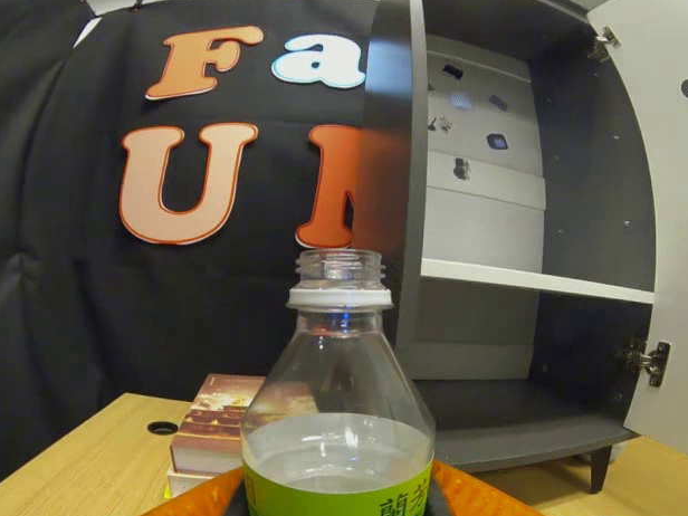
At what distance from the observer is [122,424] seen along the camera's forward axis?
1.613 feet

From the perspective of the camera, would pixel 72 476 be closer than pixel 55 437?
Yes

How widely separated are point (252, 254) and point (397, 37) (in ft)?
1.682

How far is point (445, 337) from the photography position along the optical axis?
0.553m

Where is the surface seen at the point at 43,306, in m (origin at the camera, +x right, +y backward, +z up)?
(-0.673, -0.583, -0.093)

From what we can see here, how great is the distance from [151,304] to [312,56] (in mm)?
741

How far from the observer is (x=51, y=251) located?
0.608 meters

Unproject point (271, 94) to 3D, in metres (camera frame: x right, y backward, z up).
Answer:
(-0.154, -0.711, 0.420)

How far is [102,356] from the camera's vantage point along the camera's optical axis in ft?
2.161

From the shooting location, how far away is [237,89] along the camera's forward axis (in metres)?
0.704

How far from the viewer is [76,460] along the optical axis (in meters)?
0.332

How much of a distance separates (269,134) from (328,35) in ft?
1.243

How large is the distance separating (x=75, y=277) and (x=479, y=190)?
875 millimetres

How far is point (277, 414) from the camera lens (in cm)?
9.1

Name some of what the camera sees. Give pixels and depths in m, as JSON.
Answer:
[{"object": "cabinet", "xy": [516, 233], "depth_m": 0.595}, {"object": "bottle", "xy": [337, 479], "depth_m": 0.077}, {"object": "table", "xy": [69, 479], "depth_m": 0.280}]

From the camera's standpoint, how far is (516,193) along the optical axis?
23.67 inches

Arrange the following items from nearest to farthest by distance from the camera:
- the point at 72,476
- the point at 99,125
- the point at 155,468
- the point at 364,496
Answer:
the point at 364,496, the point at 72,476, the point at 155,468, the point at 99,125

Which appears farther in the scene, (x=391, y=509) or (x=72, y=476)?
(x=72, y=476)
